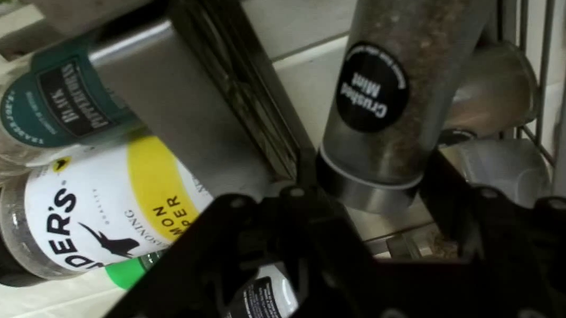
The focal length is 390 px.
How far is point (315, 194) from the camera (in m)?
0.125
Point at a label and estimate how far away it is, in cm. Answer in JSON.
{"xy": [373, 87], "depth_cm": 12.9}
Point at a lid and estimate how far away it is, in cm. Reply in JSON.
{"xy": [126, 272], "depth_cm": 23.0}
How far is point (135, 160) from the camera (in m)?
0.165
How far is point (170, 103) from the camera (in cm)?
11.0
